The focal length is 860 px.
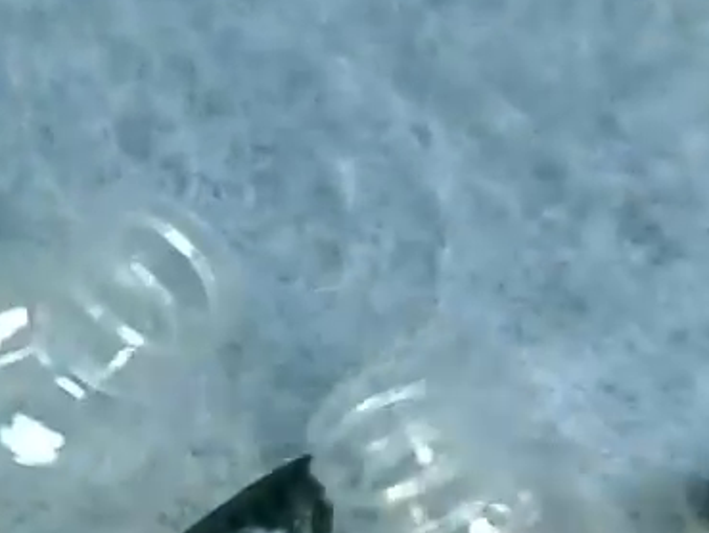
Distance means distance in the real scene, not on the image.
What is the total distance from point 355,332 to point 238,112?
0.031 meters

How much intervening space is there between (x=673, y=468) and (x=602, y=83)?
0.172ft

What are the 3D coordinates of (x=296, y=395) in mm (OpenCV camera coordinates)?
(-8, 18, 118)

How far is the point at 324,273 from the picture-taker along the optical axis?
109 millimetres

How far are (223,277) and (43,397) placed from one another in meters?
0.035

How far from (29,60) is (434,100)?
0.155 feet

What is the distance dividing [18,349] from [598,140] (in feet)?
0.270

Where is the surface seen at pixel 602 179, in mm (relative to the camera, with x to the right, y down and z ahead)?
(29, -10, 99)

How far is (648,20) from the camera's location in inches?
3.59

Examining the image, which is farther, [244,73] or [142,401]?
[142,401]

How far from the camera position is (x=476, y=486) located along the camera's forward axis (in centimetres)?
11.8

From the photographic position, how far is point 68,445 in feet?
0.419

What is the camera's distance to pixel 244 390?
11.9 centimetres

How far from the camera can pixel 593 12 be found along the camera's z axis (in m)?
0.092

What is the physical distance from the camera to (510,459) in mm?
116

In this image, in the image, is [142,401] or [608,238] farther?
[142,401]

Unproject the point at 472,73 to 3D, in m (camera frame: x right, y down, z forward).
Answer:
(0.013, -0.021, 0.097)

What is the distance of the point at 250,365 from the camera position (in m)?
0.117

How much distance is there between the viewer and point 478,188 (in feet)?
0.333

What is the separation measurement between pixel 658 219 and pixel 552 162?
0.014 m
